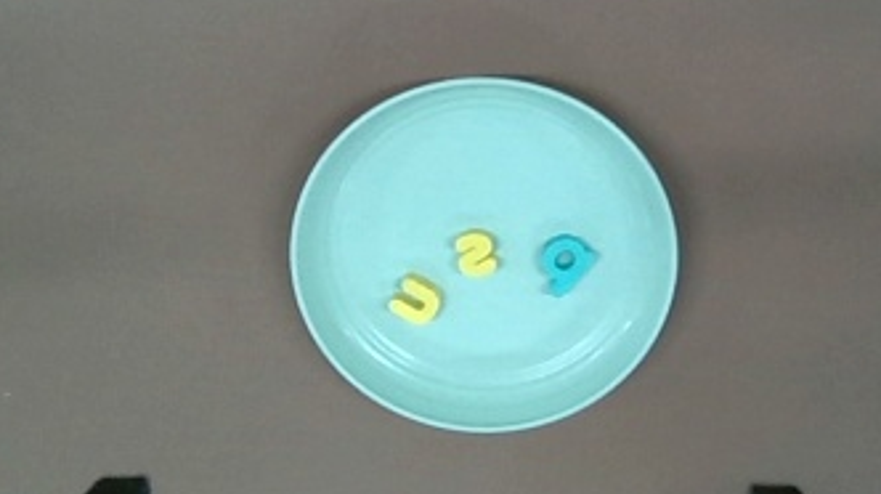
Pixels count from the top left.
In reality, the blue plate located at <481, 235> is 19.6 cm wide.
The range from the camera to the blue plate located at <481, 235> is 54.1 cm.
